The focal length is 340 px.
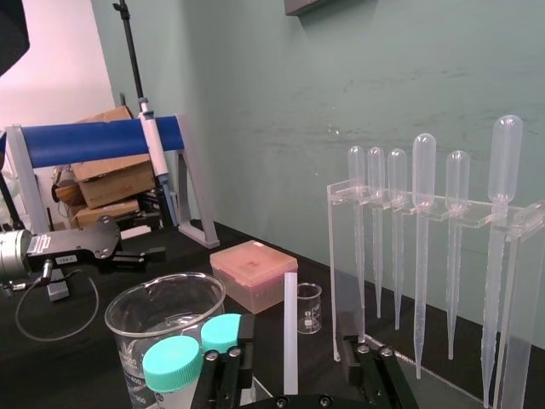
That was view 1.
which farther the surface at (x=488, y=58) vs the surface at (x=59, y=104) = The surface at (x=59, y=104).
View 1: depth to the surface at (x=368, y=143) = 762 mm.
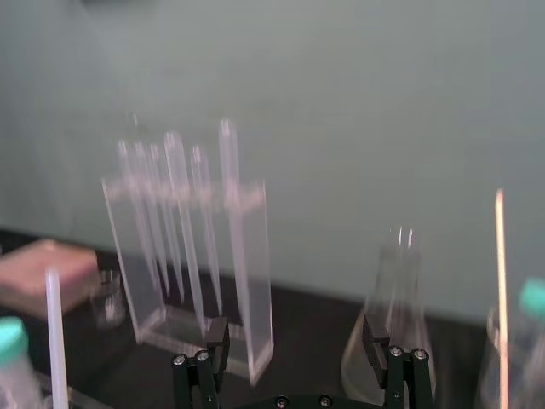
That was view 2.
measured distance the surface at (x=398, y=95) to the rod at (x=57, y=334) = 567 mm.
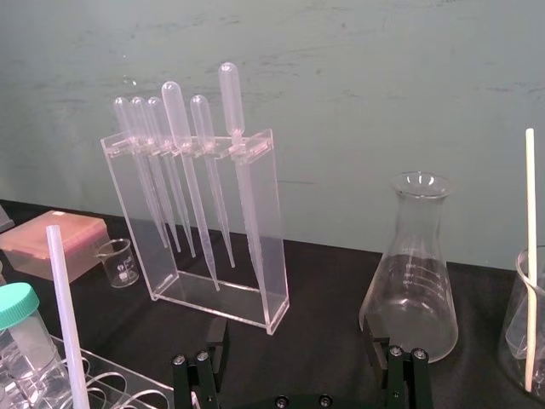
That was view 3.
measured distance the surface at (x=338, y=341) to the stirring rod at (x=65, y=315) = 222 mm.
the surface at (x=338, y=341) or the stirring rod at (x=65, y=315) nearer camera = The stirring rod at (x=65, y=315).
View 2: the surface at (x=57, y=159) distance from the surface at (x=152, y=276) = 823 mm.
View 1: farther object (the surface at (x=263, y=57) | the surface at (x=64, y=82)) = The surface at (x=64, y=82).
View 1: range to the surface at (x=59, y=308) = 512 mm.
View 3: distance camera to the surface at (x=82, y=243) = 441 mm.
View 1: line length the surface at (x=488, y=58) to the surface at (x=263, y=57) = 617 mm.
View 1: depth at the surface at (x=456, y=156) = 211 mm.
